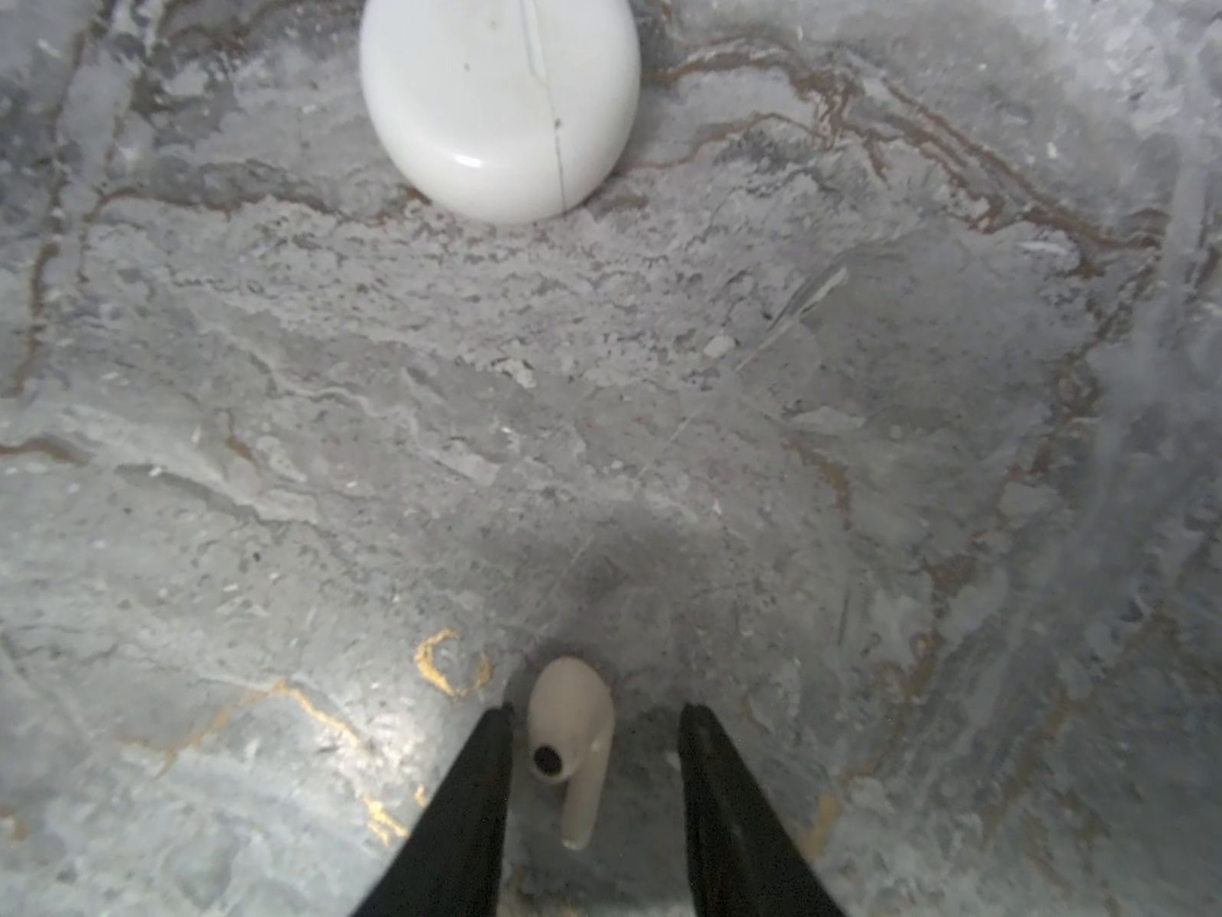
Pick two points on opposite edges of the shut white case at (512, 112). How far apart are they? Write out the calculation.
Real size ≈ 4.7 cm
Endpoints: (368, 112), (636, 112)
Apparent size = 636 - 368 = 268 px
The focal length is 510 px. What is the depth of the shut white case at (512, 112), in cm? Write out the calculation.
Distance from the camera = focal length * real size / apparent size = 510 * 4.7 / 268 = 8.9 cm
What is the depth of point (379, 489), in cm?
10.0
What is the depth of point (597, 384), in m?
0.10
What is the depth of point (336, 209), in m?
0.10
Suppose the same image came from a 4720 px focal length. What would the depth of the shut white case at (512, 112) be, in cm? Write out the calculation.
Distance from the camera = focal length * real size / apparent size = 4720 * 4.7 / 268 = 82.8 cm
